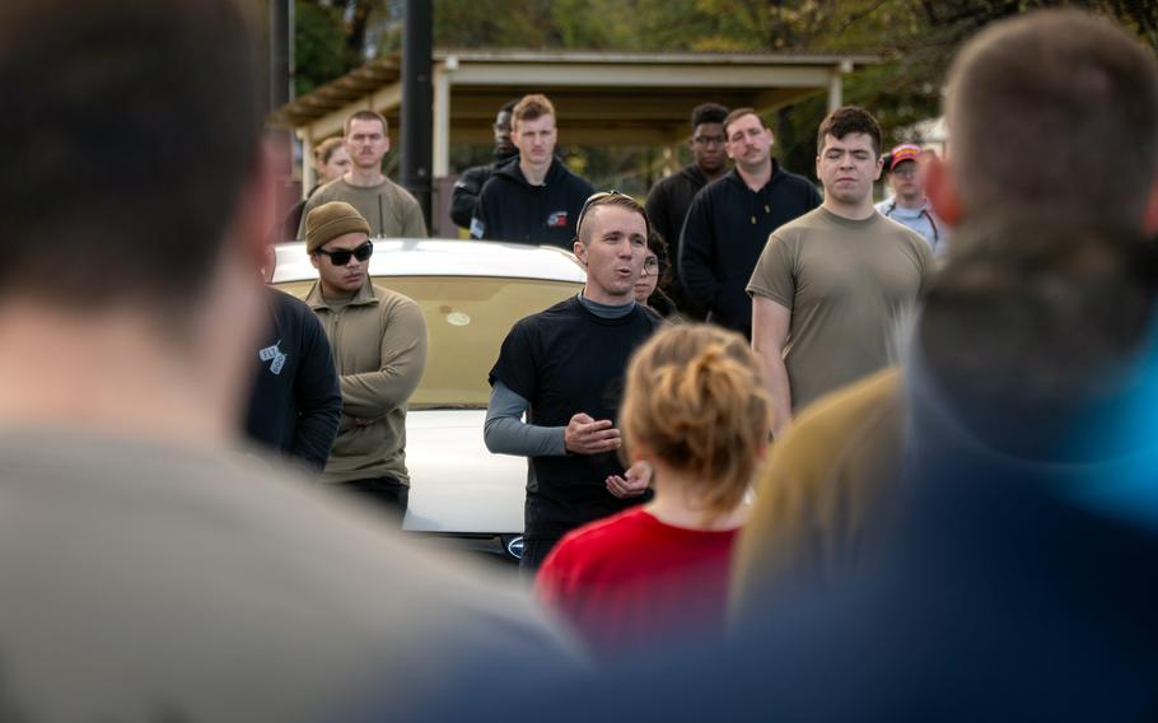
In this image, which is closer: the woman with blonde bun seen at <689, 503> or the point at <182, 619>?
the point at <182, 619>
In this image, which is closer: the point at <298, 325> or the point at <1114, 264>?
the point at <1114, 264>
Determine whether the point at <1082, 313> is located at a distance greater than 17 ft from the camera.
no
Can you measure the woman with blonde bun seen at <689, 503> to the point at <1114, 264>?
about 5.1 ft
